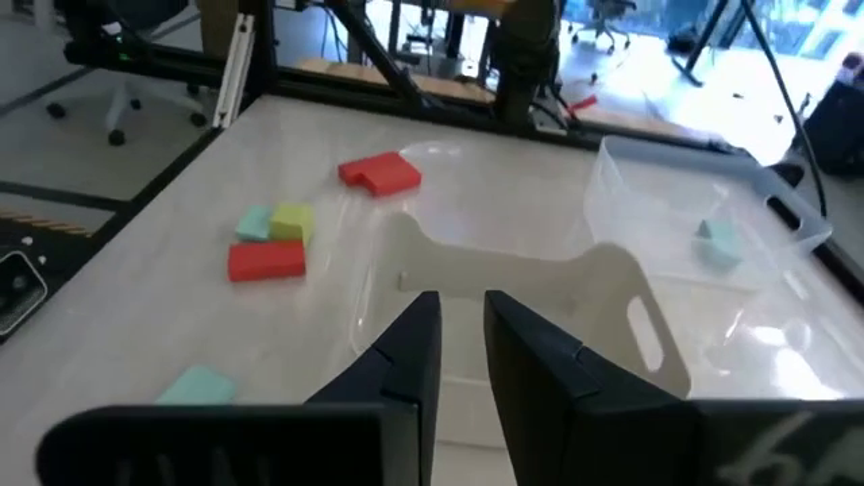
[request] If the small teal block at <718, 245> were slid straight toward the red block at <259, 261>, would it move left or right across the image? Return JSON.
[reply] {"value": "left"}
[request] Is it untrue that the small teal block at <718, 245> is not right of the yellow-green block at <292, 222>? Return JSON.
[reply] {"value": "yes"}
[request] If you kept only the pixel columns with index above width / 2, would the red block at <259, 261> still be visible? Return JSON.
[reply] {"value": "no"}
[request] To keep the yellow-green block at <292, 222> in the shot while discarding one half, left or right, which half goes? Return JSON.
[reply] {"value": "right"}
